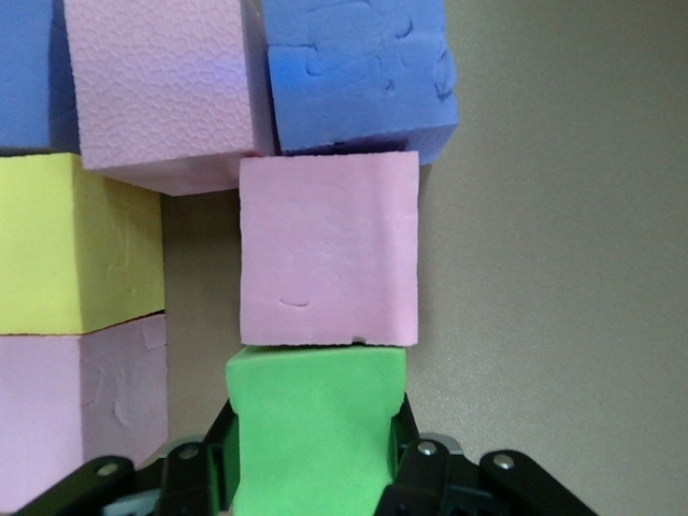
what sideways direction should the yellow block at 80,231 move in to be centred in the image horizontally? Answer: right
Should the pink block at 330,220 go down or up in the frame in order to reach the green block at 316,409? Answer: down
In camera terms, the target is the yellow block at 80,231: what left/right, up/down and forward/back move should the pink block at 330,220 make to get there? Answer: left 0.090 m / down 0.003 m / forward 0.010 m
To get to the green block at 316,409, must the yellow block at 80,231 move right or left in the picture? Answer: right
Please say whether the pink block at 330,220 is narrow enough for gripper fingers that open to 0.093 m. Answer: yep
